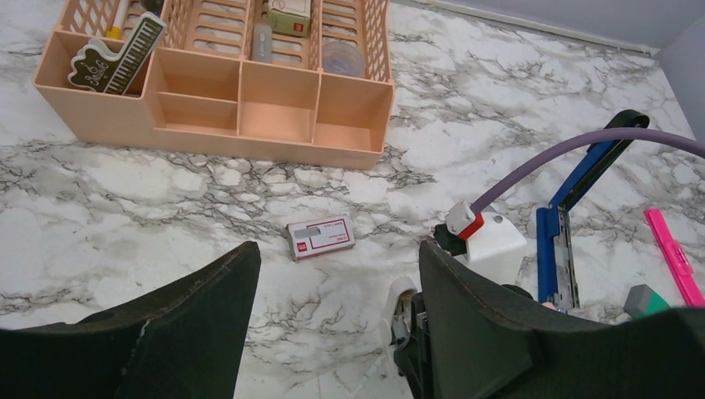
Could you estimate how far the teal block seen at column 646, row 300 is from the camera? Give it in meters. 0.460 m or so.
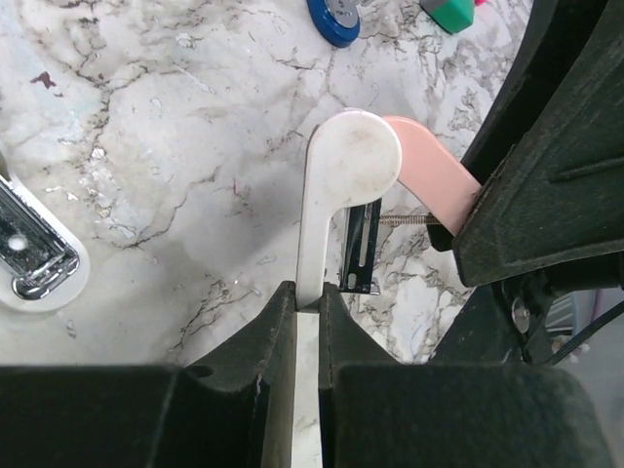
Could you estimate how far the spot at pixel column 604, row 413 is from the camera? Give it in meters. 0.454 m or so.
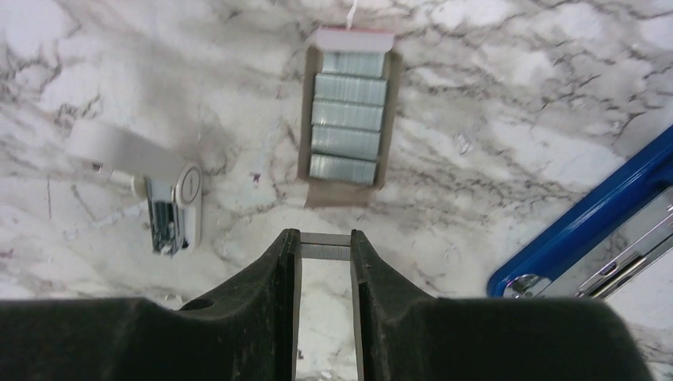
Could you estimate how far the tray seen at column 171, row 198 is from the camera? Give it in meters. 0.186 m or so.
